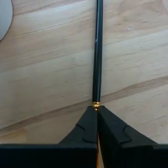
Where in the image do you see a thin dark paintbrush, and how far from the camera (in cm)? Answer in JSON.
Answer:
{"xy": [97, 51], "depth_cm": 12.6}

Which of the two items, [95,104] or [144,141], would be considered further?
[95,104]

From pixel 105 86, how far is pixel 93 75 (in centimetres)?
1.3

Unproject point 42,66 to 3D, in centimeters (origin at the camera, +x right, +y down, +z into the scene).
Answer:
(-3.4, -1.5, 12.5)

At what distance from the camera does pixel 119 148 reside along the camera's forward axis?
6.0 centimetres

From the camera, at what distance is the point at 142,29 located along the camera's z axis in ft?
0.435

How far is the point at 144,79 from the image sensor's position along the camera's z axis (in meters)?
0.125

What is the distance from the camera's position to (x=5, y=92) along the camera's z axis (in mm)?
120

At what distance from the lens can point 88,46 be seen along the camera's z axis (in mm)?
129

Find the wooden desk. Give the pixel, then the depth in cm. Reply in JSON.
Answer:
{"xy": [157, 70], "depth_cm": 12.7}

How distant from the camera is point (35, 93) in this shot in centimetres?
12.1

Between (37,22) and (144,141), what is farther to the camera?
(37,22)

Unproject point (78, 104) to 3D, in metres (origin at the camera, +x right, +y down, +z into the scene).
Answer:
(-0.005, 0.016, 0.120)

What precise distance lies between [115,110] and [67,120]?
0.039 m

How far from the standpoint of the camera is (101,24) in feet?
0.428

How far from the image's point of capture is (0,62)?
0.124m

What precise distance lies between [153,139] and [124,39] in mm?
85

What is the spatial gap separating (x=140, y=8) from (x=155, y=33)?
0.027 meters
